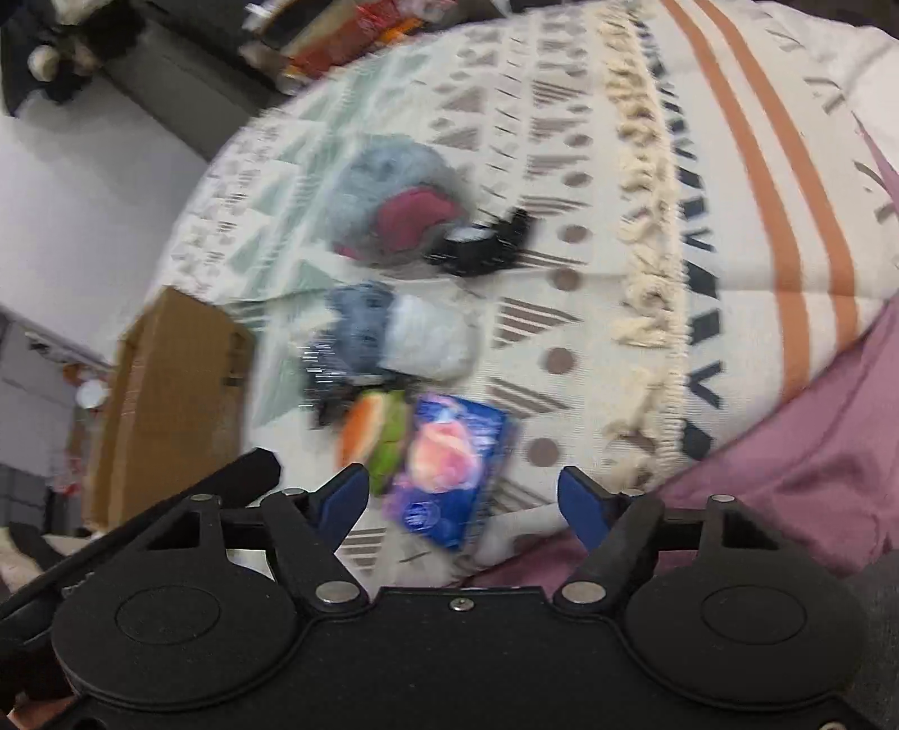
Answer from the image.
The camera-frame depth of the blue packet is 191mm.
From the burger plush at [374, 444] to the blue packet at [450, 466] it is 39mm.
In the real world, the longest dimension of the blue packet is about 70mm.
